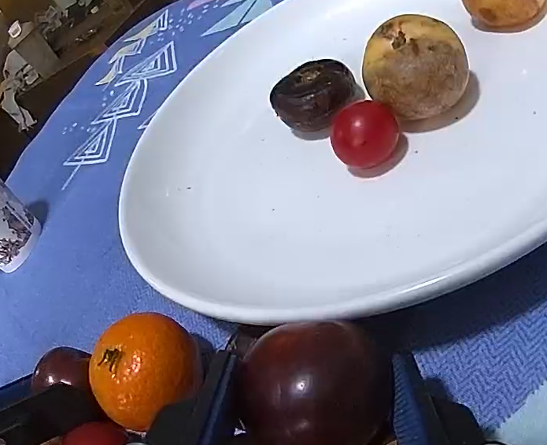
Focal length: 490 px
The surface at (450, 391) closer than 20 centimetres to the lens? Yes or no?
yes
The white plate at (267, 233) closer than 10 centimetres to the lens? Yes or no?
no
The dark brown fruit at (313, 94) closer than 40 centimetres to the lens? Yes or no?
yes
